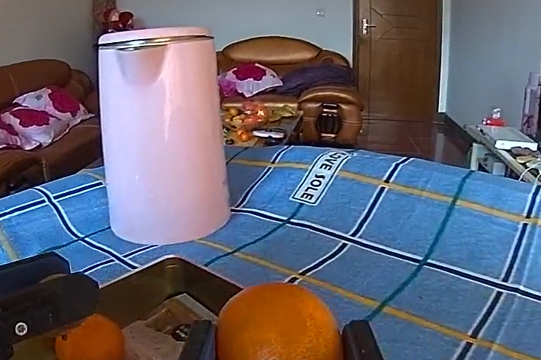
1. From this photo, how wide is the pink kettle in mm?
123 millimetres
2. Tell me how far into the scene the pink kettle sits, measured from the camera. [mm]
396 millimetres
